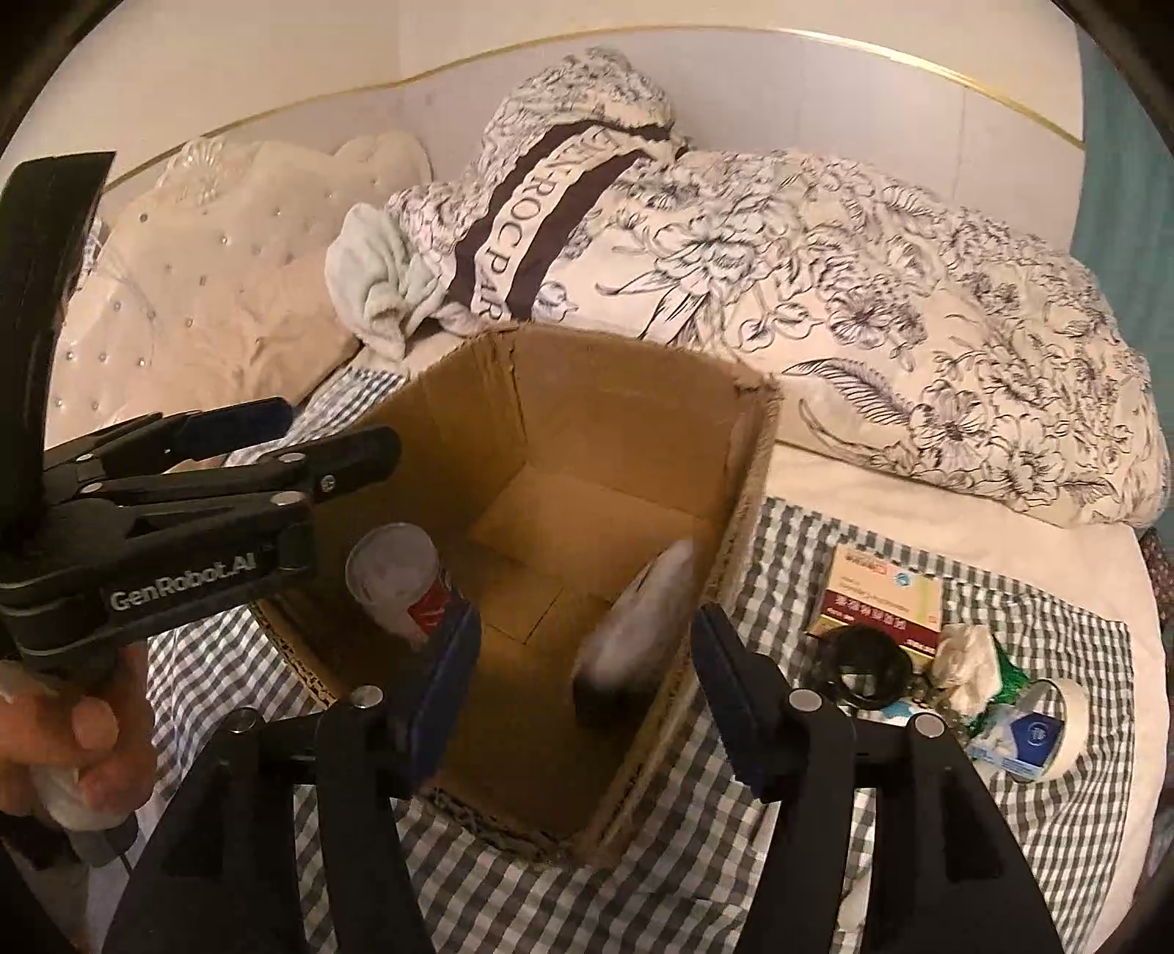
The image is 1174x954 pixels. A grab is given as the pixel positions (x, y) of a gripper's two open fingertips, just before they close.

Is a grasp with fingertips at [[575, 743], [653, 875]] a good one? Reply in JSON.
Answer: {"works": true}

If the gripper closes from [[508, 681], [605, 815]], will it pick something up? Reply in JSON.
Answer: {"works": false, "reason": "finger_hits_object"}

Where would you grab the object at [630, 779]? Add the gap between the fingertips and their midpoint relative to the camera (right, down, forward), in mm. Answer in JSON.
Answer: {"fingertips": [[575, 765], [646, 862]], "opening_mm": 45, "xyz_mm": [8, 111, 129]}

